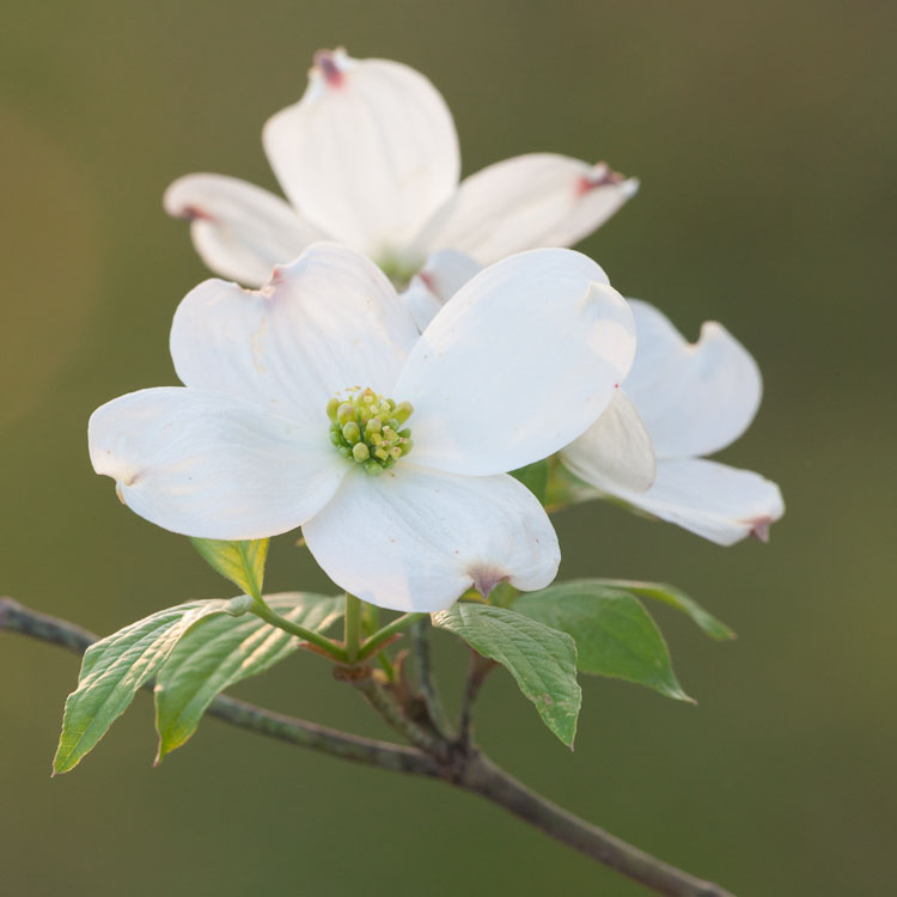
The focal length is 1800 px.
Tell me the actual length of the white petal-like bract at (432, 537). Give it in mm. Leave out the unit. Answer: 34
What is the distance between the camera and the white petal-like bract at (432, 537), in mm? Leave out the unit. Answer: 247
